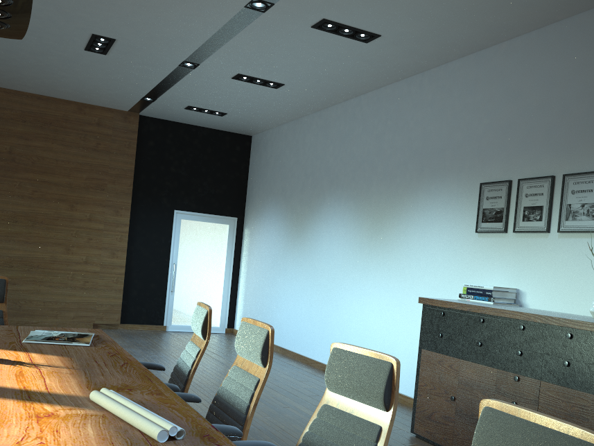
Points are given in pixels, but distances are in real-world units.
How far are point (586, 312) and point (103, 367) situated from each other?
3.70 metres

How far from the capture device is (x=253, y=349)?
9.80 feet

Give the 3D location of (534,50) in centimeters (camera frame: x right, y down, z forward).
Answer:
(212, -153, 569)

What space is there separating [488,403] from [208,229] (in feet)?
32.2

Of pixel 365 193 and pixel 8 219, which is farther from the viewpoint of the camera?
pixel 8 219

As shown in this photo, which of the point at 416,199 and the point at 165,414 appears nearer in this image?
the point at 165,414

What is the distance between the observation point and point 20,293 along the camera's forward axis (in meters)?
9.63

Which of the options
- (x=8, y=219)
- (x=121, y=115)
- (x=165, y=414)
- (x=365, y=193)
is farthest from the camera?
(x=121, y=115)

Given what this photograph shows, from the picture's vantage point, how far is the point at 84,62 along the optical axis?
7883mm

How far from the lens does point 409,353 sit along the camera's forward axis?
22.0ft

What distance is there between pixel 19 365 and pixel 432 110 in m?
5.22

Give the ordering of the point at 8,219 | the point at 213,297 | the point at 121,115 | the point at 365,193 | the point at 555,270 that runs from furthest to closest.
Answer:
the point at 213,297 → the point at 121,115 → the point at 8,219 → the point at 365,193 → the point at 555,270

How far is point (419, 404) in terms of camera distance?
17.5ft

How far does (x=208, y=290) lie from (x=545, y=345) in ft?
25.3

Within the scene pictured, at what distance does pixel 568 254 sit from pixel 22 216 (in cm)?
804

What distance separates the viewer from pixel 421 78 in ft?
23.4

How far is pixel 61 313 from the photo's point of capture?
990 cm

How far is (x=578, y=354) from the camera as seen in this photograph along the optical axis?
4012mm

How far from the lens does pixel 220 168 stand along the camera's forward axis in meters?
11.3

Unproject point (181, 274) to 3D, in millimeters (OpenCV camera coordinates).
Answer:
(-2082, 922, 10954)

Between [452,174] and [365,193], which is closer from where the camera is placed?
[452,174]

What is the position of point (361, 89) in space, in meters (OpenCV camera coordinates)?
(0.82, -1.69, 8.02)

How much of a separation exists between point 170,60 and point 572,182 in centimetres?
476
